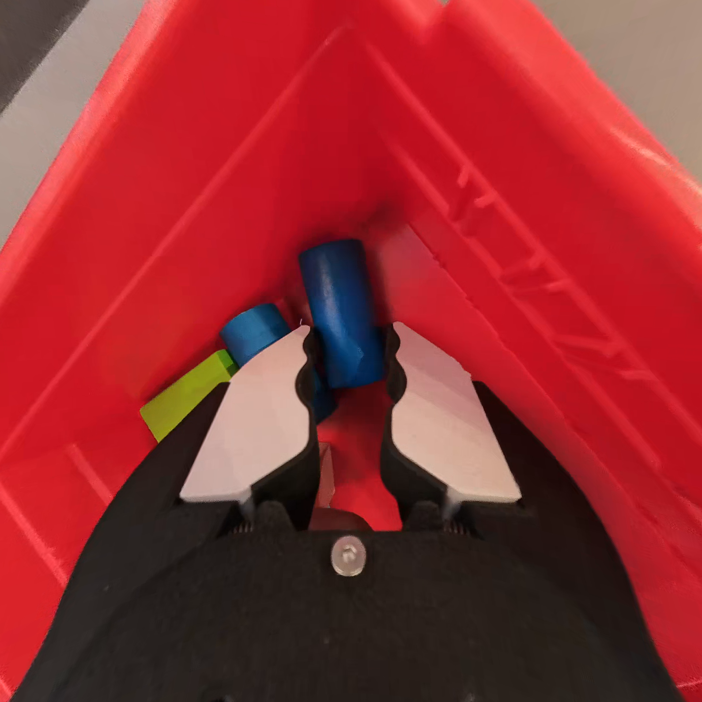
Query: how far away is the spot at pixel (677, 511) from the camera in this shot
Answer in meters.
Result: 0.096 meters.
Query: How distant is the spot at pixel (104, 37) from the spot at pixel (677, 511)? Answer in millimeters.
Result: 337 millimeters.
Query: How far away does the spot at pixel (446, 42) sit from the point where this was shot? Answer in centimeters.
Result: 4.5 centimeters.
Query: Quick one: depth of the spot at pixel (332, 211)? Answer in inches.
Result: 4.6 inches.
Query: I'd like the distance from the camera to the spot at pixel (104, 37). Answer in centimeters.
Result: 16.3 centimeters.
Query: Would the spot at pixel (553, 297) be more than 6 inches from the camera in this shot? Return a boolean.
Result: False
